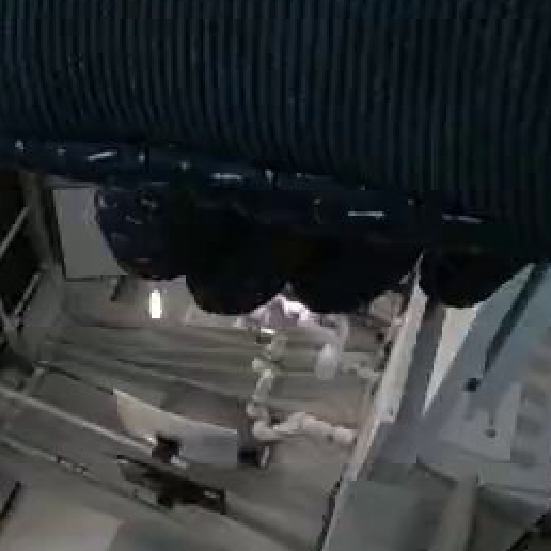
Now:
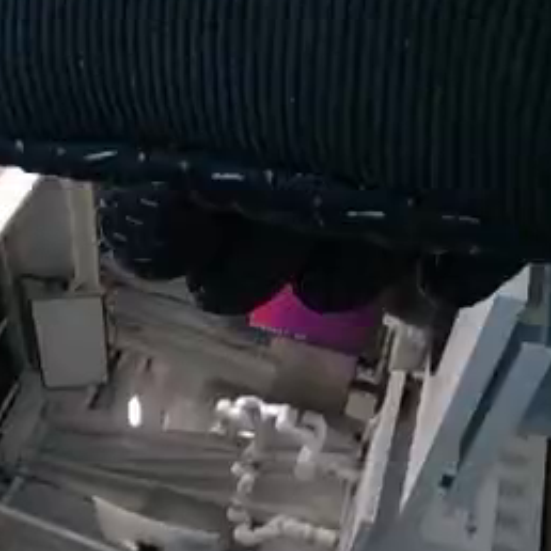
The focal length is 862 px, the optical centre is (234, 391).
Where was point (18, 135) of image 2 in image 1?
on the gripper
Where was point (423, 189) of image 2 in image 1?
on the gripper
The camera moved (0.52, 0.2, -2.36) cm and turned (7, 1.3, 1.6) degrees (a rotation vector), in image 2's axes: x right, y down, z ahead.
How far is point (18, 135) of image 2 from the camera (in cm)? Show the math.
In image 1: it moves with the camera, so can't triangulate
Estimated depth: about 8.6 cm
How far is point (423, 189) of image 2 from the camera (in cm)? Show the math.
In image 1: it moves with the camera, so can't triangulate
Estimated depth: about 7.7 cm
